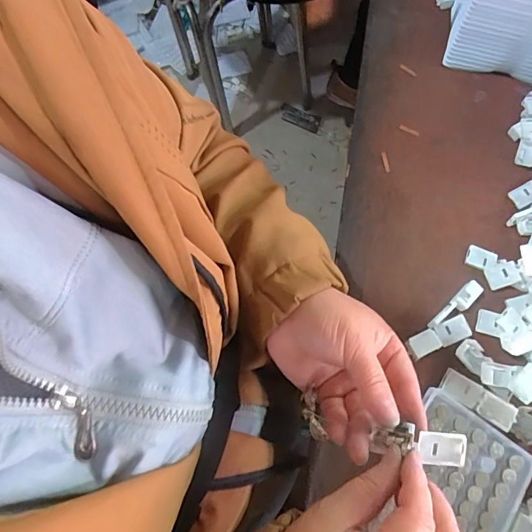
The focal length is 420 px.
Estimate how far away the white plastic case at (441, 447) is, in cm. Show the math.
Endpoints: (416, 449), (466, 449)
True size: about 2.9 cm
Size in pixels = 466 - 416 = 50 px
Depth = focal length * true size / size in pixels = 420 * 2.9 / 50 = 24.4 cm
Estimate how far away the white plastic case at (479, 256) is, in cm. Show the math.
Endpoints: (466, 251), (495, 263)
True size: about 2.9 cm
Size in pixels = sqrt((495 - 466)^2 + (263 - 251)^2) = 31 px
Depth = focal length * true size / size in pixels = 420 * 2.9 / 31 = 39.3 cm
